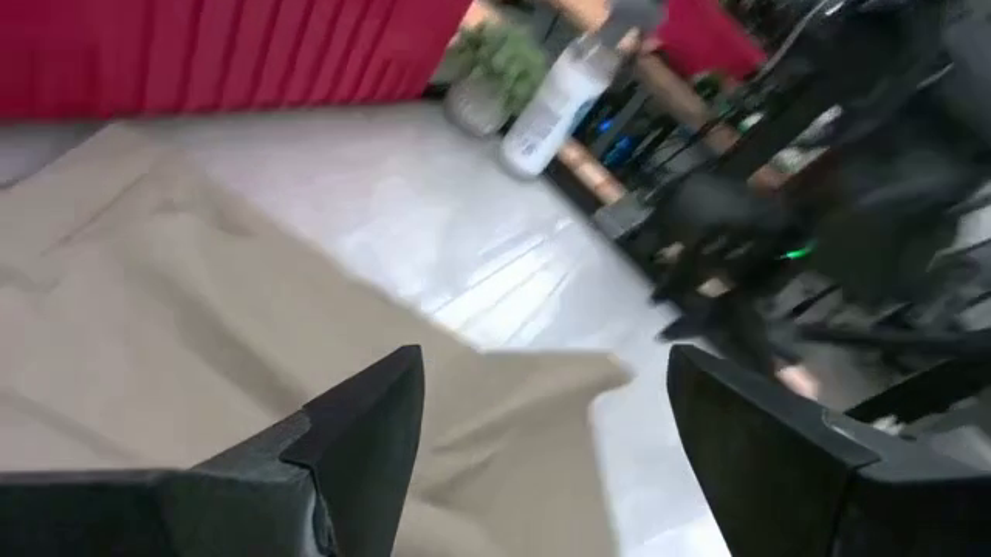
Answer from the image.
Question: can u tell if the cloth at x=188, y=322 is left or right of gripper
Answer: left

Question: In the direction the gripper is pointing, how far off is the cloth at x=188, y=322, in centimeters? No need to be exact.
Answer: About 21cm, forward only.

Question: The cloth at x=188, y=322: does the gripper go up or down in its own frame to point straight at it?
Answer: Shift down.

